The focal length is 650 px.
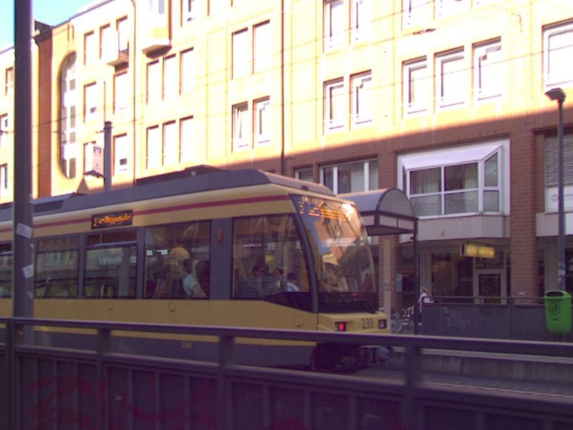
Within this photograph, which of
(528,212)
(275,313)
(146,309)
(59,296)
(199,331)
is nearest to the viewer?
(275,313)

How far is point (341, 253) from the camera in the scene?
10017 millimetres

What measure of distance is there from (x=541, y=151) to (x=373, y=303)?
13491 millimetres

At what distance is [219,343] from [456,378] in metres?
3.83

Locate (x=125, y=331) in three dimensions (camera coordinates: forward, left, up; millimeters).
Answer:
(11201, 2867, -2013)

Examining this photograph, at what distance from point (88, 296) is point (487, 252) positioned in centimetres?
1676

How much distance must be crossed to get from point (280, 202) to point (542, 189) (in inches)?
562

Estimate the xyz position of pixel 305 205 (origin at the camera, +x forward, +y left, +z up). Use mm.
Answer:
(9975, -269, 124)

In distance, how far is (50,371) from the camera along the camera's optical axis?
437 inches

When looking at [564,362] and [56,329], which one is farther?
[56,329]

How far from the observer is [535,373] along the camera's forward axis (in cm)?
974

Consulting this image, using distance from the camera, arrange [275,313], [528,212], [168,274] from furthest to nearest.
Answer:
1. [528,212]
2. [168,274]
3. [275,313]

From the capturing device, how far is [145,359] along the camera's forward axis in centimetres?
1134

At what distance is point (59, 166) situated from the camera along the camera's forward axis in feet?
133

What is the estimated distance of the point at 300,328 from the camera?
9.31 metres

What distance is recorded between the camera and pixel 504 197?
21930 mm

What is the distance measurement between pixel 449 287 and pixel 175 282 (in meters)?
19.8

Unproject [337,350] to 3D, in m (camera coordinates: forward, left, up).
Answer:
(9.91, -0.78, -2.04)

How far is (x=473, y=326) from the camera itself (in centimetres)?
1270

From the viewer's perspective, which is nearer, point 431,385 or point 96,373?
point 431,385

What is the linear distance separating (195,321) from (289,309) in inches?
64.0

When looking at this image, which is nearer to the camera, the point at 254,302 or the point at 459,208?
the point at 254,302

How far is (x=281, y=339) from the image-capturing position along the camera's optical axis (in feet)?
30.8
